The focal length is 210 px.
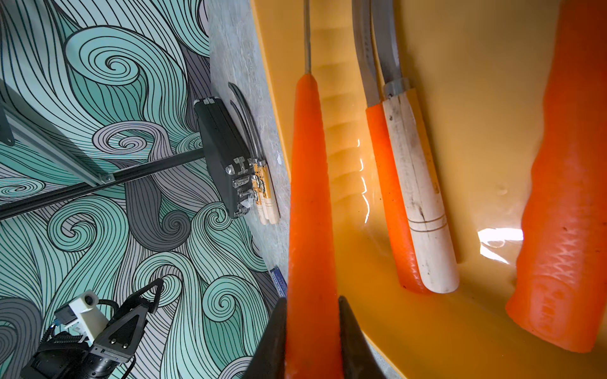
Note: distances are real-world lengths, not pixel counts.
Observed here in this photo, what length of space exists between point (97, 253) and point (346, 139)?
2.923ft

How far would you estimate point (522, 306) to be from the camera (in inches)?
4.47

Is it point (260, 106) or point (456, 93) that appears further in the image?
point (260, 106)

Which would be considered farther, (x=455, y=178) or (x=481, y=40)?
(x=455, y=178)

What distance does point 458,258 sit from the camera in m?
0.149

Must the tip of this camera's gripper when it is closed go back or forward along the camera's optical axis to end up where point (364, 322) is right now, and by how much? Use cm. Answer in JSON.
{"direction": "forward", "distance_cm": 7.5}

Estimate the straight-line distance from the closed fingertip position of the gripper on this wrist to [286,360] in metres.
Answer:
0.032

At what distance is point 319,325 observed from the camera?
0.217 feet

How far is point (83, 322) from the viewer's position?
37.5 cm

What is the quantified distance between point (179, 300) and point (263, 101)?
0.756 meters

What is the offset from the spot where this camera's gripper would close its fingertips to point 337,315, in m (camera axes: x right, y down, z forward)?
(0.009, -0.011, -0.025)

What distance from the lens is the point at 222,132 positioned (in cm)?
48.7

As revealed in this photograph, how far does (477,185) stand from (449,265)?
0.162ft

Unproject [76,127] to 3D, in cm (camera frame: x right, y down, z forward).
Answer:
(-56.0, -13.3, 51.1)

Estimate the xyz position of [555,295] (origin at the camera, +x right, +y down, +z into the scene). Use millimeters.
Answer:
(114, 47, 98)

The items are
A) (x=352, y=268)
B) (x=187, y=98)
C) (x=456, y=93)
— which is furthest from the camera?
(x=187, y=98)

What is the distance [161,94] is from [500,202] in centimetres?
70.4

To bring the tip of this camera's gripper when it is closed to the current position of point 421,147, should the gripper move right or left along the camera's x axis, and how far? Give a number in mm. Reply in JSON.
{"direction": "right", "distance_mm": 69}

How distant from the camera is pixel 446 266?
0.446ft

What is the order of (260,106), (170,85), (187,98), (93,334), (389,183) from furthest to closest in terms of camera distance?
1. (187,98)
2. (170,85)
3. (93,334)
4. (260,106)
5. (389,183)

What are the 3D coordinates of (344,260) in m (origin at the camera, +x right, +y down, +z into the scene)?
(0.034, 0.067, 0.207)

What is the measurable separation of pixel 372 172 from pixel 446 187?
0.060 m

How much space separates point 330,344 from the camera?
0.211 feet

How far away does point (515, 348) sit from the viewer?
13.0cm

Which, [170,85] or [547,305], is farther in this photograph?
[170,85]

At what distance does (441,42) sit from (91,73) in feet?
2.040

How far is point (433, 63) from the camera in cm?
12.4
